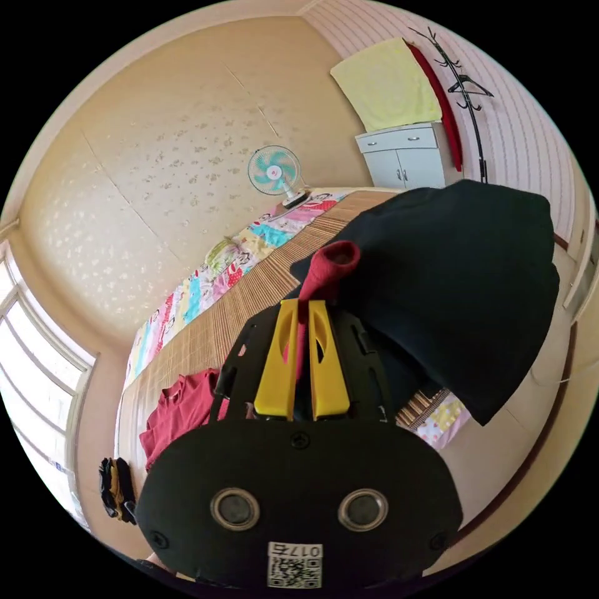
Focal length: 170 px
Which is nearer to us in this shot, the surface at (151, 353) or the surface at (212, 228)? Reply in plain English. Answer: That would be the surface at (151, 353).
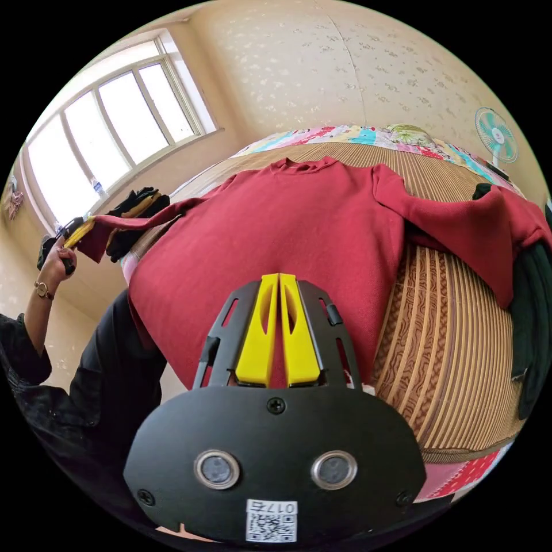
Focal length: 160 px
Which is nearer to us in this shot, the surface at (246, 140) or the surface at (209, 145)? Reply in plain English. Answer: That would be the surface at (209, 145).
